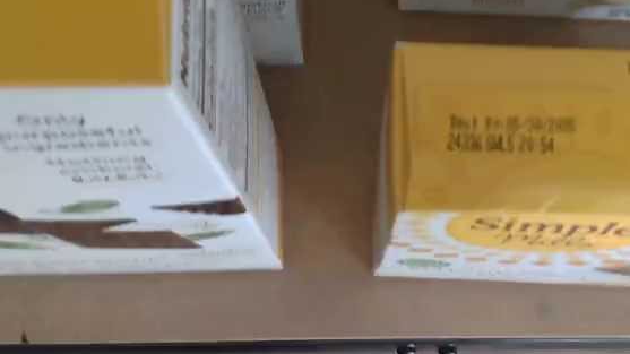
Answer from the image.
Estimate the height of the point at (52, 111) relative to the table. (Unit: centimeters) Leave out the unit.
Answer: 19.0
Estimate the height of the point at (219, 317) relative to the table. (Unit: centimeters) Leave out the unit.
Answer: 0.0
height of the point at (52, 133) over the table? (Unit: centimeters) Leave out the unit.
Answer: 18.1
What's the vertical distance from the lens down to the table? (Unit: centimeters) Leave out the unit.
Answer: 29.4
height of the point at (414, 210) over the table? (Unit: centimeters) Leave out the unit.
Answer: 13.3
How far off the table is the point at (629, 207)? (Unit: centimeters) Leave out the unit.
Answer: 13.0
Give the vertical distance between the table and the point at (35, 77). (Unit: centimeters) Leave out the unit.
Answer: 19.9
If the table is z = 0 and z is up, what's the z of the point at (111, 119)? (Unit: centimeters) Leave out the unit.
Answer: 18.6
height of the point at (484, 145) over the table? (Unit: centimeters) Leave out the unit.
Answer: 13.4
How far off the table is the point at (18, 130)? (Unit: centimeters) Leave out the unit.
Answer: 18.3
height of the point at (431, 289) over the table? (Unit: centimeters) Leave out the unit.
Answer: 0.0
